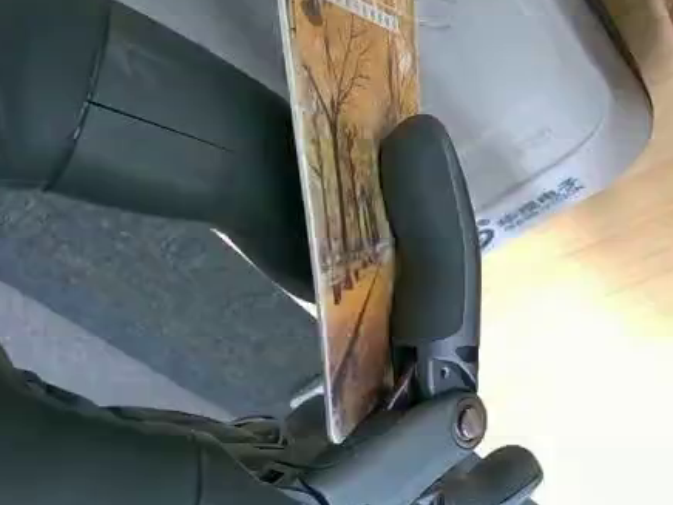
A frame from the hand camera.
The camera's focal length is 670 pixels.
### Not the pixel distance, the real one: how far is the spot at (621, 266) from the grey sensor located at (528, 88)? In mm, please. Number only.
101

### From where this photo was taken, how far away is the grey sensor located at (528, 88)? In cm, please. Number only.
15.0

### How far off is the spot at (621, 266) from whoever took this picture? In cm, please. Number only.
22.4

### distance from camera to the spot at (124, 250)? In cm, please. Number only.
131.3

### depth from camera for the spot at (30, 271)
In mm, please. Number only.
1368

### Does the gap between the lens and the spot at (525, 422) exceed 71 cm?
Nope.

